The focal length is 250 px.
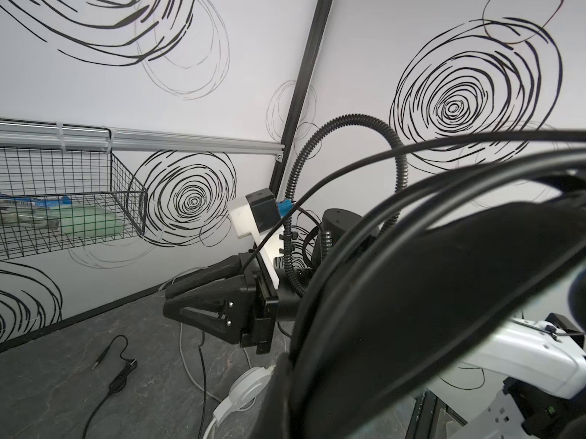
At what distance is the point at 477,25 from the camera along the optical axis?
52.4 centimetres

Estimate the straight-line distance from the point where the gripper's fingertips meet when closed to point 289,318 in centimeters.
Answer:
18.0

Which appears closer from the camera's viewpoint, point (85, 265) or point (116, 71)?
point (116, 71)

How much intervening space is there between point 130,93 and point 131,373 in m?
0.544

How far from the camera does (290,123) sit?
846mm

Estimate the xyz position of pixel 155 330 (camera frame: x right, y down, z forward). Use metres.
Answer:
(-0.345, 0.264, 0.624)

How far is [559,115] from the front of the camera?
1.533ft

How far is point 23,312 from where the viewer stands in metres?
0.542

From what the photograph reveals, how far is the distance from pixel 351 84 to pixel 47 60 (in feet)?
2.155

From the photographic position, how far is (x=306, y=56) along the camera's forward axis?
2.507 ft

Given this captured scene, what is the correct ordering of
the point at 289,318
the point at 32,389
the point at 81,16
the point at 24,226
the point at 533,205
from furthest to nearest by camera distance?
the point at 32,389 > the point at 81,16 > the point at 24,226 > the point at 289,318 > the point at 533,205

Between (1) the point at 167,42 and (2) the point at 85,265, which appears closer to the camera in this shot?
(1) the point at 167,42

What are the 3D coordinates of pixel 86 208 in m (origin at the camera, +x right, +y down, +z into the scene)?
(-0.328, -0.016, 0.398)

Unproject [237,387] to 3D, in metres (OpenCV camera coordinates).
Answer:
(-0.112, 0.319, 0.496)

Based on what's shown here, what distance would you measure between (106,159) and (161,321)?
393 mm

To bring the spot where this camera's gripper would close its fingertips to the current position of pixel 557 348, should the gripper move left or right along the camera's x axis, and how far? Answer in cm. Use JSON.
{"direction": "right", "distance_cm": 28.3}

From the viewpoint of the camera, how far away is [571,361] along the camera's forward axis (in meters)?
0.246

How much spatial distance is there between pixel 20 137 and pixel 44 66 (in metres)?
0.110

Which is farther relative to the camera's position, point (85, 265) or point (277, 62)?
point (277, 62)

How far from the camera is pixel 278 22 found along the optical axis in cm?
65.0

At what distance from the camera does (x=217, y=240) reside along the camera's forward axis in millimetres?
876

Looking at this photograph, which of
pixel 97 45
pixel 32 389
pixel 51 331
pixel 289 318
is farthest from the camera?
pixel 51 331

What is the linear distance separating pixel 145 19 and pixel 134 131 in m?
0.191

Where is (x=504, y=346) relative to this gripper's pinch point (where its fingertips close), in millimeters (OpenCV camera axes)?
(233, 80, 170)

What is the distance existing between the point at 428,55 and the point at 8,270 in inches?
39.66

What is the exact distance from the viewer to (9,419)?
42.3 centimetres

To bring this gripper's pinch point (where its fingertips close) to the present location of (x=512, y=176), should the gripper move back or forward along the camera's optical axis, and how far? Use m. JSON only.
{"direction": "back", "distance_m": 0.030}
